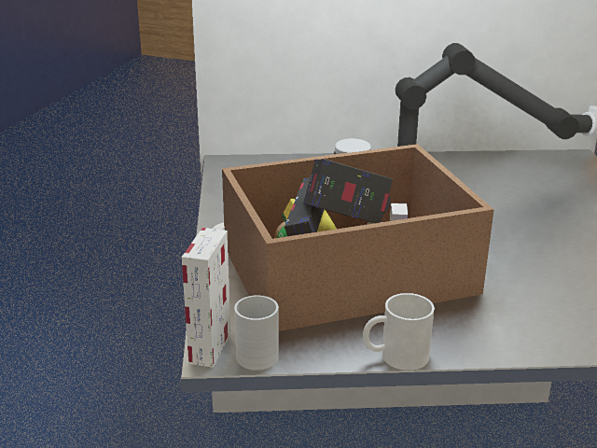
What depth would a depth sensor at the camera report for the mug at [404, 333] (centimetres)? About 128 centimeters.
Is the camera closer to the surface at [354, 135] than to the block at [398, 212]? No.
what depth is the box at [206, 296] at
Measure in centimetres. About 125 centimeters.
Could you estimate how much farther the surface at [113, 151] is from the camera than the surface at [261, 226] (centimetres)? About 274 centimeters.
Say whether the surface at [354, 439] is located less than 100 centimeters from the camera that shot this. No.
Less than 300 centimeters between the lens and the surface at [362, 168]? Yes.
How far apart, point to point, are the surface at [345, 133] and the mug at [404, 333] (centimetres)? About 86 centimeters.
